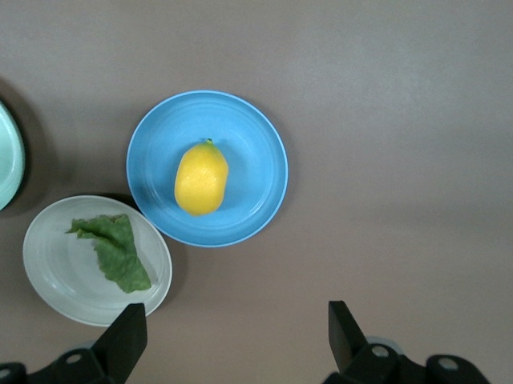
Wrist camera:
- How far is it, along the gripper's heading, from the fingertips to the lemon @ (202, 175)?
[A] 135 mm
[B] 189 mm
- [B] 189 mm
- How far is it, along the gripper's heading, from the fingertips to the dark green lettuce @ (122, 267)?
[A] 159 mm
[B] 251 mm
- [B] 251 mm
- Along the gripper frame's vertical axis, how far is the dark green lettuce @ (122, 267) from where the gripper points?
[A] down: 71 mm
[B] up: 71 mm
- [A] down: 71 mm
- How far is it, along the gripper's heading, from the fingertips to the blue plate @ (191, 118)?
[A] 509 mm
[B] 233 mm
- [B] 233 mm
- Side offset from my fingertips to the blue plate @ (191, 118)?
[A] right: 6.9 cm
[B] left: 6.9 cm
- [B] left: 6.9 cm
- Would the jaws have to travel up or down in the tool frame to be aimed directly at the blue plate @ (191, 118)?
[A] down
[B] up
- [B] up
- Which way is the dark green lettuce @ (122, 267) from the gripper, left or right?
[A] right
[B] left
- [B] left
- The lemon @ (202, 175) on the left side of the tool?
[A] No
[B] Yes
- [B] Yes
